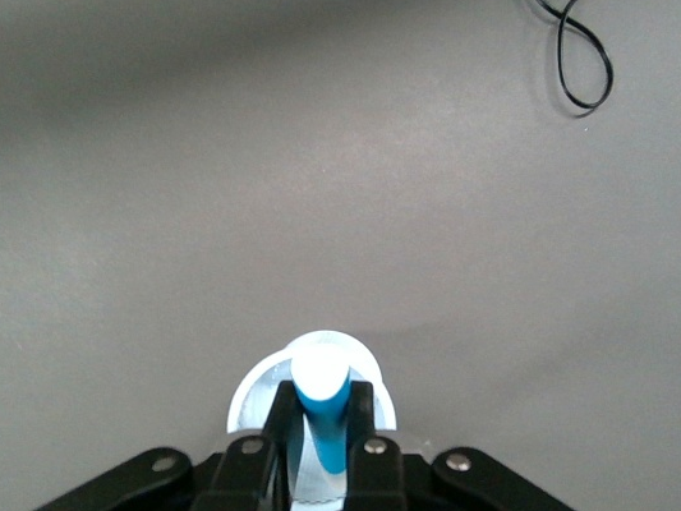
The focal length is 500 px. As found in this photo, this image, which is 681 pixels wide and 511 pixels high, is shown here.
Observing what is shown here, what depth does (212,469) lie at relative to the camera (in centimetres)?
12.0

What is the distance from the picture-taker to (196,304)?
366 millimetres

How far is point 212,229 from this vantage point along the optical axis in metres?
0.368

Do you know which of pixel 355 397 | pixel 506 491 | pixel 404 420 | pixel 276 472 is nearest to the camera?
pixel 506 491

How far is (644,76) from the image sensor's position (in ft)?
1.201

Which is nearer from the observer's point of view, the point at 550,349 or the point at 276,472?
the point at 276,472

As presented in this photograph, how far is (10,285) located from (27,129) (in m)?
0.118

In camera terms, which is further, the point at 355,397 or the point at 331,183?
the point at 331,183

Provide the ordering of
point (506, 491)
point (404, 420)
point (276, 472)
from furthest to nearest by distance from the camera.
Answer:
point (404, 420) → point (276, 472) → point (506, 491)

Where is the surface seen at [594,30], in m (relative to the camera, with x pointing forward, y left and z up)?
(0.368, -0.194, 0.172)

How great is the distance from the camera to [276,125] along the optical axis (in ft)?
1.213

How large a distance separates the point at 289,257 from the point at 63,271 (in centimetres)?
16.9

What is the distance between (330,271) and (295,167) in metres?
0.081

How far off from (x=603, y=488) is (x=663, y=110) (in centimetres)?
28.4

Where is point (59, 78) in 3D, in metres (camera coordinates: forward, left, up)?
(0.374, 0.215, 0.135)

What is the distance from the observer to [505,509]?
0.095 metres

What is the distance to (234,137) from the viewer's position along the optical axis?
14.56 inches

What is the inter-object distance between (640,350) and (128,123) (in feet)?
1.369

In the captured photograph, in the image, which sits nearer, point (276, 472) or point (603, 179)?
point (276, 472)

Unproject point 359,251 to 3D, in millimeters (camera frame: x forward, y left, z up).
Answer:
(365, -14, 3)

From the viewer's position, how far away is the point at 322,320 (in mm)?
364

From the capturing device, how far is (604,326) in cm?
36.0

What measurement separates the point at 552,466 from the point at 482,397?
71mm
